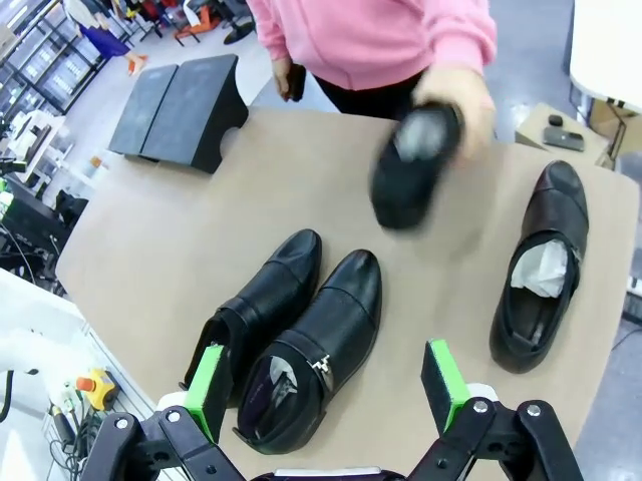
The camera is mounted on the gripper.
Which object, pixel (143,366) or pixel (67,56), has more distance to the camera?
pixel (67,56)
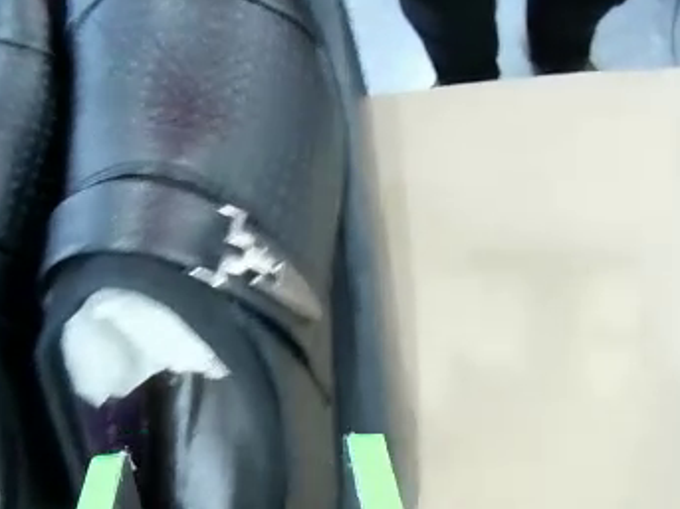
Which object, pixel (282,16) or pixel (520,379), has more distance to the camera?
pixel (520,379)
